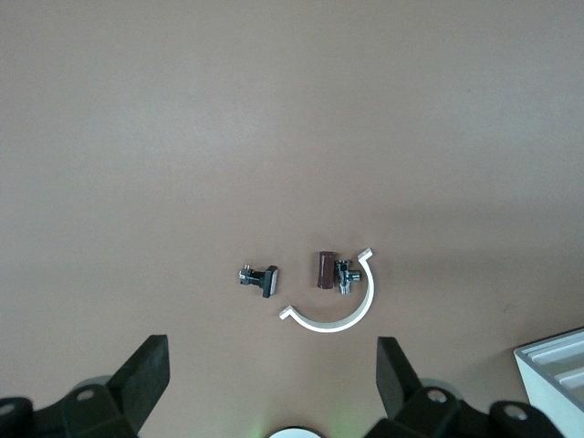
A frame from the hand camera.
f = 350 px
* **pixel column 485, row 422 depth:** 10 centimetres
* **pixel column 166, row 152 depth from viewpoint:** 61 centimetres
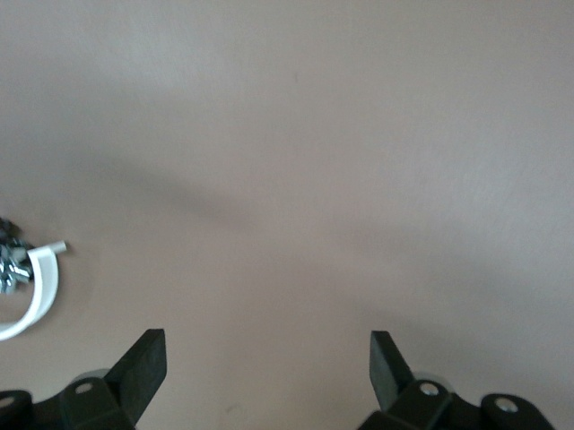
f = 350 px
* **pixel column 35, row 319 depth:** 38 centimetres
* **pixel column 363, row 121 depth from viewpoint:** 34 centimetres
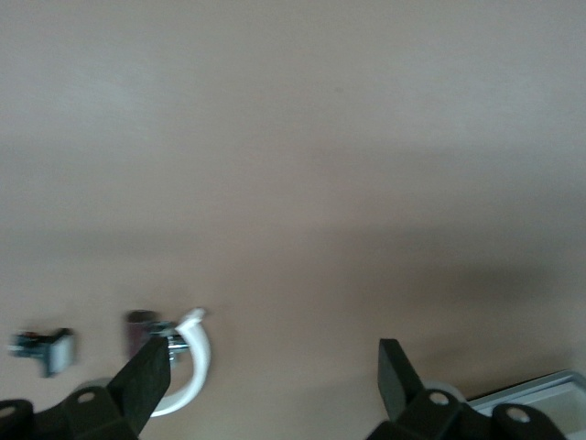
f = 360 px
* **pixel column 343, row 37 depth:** 37 centimetres
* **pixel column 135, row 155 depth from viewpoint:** 39 centimetres
